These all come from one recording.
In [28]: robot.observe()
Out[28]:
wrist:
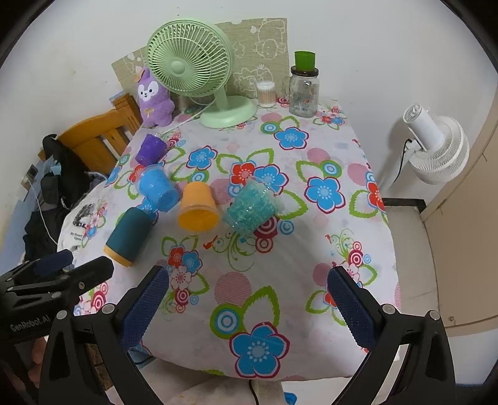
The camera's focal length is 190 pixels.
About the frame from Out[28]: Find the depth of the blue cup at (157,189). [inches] 13.3 inches.
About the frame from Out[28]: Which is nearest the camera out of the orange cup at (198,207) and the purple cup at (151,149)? The orange cup.
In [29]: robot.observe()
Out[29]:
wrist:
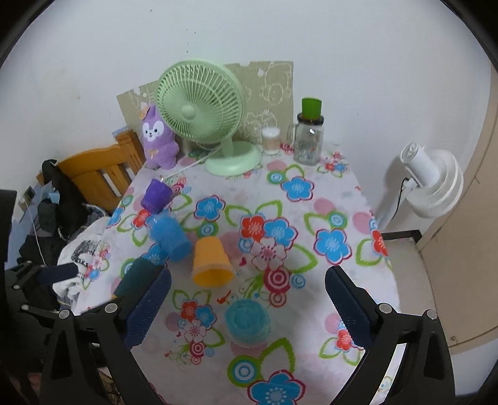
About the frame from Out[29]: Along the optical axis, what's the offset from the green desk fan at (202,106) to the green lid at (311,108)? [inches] 2.9 inches.
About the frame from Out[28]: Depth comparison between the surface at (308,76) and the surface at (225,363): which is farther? The surface at (308,76).
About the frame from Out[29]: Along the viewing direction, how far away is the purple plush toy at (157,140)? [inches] 20.7 inches.
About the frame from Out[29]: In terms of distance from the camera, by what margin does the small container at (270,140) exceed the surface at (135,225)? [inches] 3.8 inches.
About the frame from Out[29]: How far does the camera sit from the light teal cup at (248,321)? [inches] 8.3 inches.
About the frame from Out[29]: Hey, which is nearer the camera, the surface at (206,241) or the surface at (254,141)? The surface at (206,241).
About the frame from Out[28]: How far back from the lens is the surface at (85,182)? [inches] 30.8 inches.
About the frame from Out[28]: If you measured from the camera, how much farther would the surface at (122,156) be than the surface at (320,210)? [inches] 7.7 inches.
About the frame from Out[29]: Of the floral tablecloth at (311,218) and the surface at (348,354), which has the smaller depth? The surface at (348,354).
